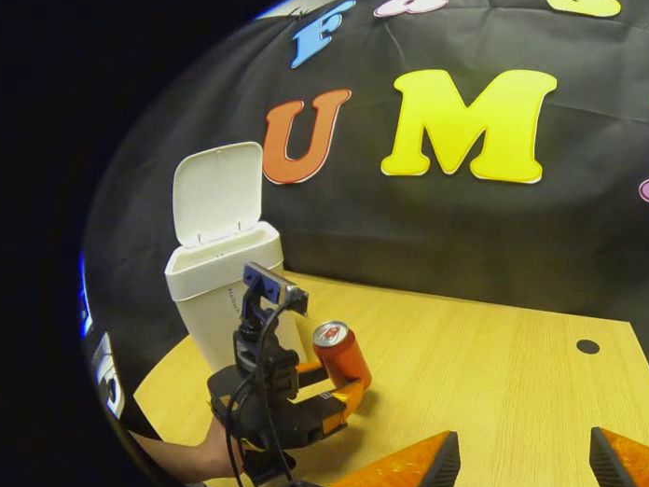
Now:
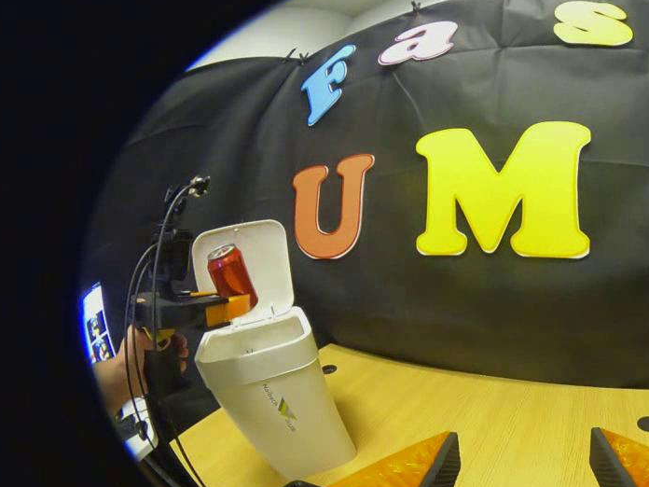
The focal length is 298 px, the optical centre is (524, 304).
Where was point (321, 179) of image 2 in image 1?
[295, 112]
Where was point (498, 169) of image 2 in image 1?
[467, 104]
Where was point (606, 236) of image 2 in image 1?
[558, 167]
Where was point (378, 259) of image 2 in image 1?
[341, 182]
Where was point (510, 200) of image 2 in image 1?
[474, 130]
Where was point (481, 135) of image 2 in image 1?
[456, 76]
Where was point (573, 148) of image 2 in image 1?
[538, 92]
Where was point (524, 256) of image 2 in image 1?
[481, 178]
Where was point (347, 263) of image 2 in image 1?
[310, 186]
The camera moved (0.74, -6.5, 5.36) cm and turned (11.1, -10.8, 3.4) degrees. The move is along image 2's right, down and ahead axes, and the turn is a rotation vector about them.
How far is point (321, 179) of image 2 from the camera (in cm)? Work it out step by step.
In image 1: (295, 112)
Lens distortion: too large to triangulate
Depth ≈ 57.3 cm
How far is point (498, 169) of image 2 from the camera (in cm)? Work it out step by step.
In image 1: (467, 104)
Lens distortion: too large to triangulate
Depth ≈ 49.5 cm
